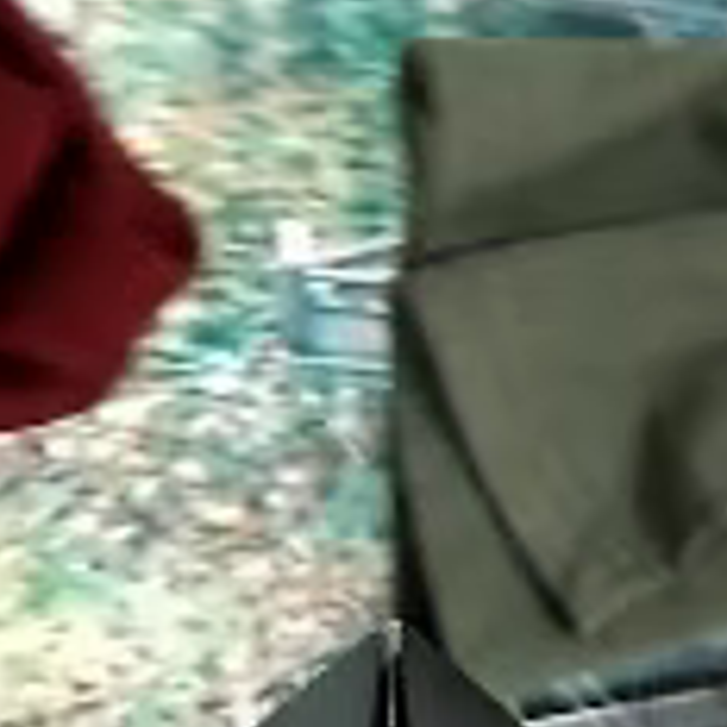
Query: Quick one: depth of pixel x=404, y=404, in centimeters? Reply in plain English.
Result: Measured from the camera, pixel x=404, y=404 is 32.8 cm away.
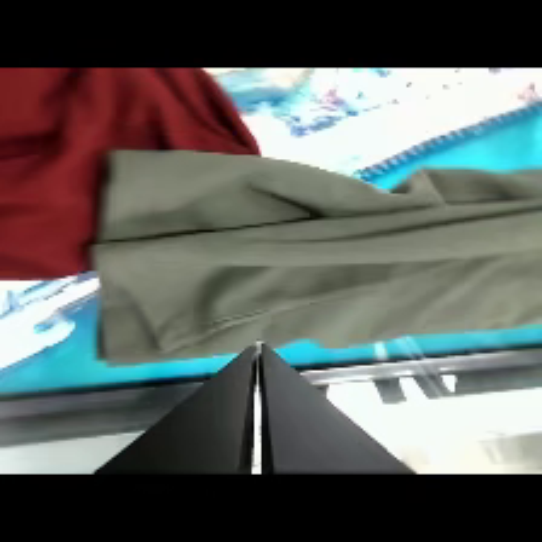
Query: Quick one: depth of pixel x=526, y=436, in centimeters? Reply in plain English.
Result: Measured from the camera, pixel x=526, y=436 is 44.1 cm away.
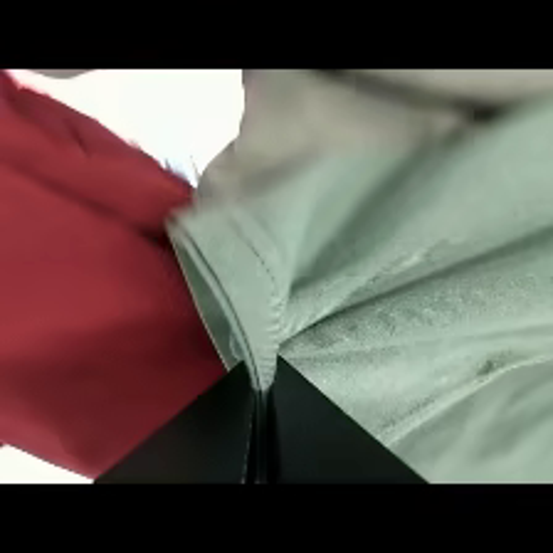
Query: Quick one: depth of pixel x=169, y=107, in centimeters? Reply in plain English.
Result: Measured from the camera, pixel x=169, y=107 is 22.3 cm away.
